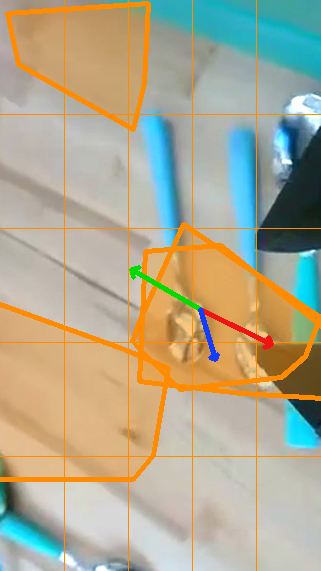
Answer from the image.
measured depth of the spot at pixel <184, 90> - 30.3 centimeters.
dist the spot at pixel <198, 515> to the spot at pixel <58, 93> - 30.5 centimeters.
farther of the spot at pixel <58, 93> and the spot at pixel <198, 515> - The spot at pixel <58, 93>.
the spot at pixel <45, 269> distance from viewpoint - 35.1 centimeters.
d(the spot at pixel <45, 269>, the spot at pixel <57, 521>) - 19.3 centimeters.
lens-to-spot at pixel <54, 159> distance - 34.7 centimeters.
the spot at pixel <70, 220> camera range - 34.1 centimeters.
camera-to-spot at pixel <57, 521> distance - 34.9 centimeters.
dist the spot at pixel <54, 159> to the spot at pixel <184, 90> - 10.5 centimeters.
